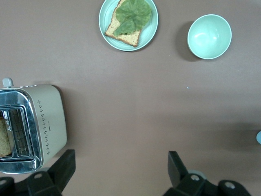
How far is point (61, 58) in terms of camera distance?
577 mm

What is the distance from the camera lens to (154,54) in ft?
1.834

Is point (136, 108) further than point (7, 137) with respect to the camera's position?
Yes

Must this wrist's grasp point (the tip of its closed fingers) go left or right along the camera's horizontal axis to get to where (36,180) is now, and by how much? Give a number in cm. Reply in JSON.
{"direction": "left", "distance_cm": 5.1}

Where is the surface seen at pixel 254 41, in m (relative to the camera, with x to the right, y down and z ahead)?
(0.419, -0.200, 0.535)

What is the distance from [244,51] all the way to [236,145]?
0.341m

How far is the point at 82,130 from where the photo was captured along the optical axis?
614 millimetres

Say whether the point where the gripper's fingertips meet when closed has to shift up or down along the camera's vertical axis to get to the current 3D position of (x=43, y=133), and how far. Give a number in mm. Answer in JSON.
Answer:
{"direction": "down", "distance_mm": 37}

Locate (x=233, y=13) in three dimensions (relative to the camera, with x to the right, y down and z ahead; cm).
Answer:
(34.1, -29.0, 52.6)

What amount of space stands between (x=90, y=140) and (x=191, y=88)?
1.414ft

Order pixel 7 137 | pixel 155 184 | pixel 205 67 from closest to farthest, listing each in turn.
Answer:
1. pixel 7 137
2. pixel 205 67
3. pixel 155 184

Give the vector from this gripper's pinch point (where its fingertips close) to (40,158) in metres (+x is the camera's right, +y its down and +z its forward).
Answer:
(-0.258, 0.111, 0.294)

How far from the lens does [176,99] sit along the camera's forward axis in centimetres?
57.8

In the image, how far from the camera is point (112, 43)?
54.4cm

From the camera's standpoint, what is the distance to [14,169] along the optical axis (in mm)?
471

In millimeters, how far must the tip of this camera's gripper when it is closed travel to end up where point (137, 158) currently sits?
487

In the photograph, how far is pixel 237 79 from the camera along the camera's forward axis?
55.6cm

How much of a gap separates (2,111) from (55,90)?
0.551ft

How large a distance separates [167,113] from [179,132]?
0.086 metres

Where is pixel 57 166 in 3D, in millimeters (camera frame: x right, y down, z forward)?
(-57, 51, 120)

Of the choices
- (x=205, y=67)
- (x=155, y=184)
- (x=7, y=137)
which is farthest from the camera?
(x=155, y=184)

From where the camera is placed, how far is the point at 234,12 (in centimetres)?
52.6

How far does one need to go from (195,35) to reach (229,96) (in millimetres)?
250

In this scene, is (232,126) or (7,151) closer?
(7,151)

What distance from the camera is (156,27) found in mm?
524

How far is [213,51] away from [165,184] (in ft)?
1.739

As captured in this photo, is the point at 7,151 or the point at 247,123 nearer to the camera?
the point at 7,151
